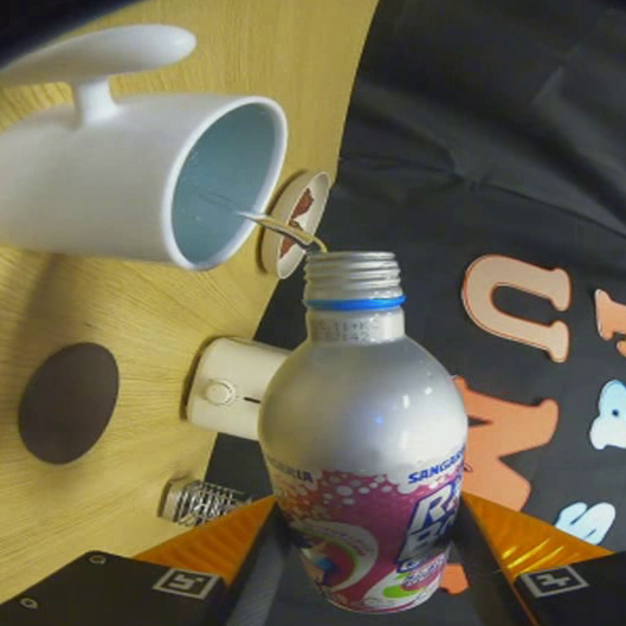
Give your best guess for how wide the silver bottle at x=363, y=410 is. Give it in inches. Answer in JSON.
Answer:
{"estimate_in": 2.4}
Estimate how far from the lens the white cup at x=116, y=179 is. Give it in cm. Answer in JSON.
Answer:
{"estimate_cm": 8.7}
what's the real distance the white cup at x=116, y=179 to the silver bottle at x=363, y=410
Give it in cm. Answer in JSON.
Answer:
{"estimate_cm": 10.8}
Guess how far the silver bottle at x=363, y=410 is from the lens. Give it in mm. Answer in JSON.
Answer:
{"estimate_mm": 96}
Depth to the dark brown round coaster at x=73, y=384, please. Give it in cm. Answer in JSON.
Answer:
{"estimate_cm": 20.2}
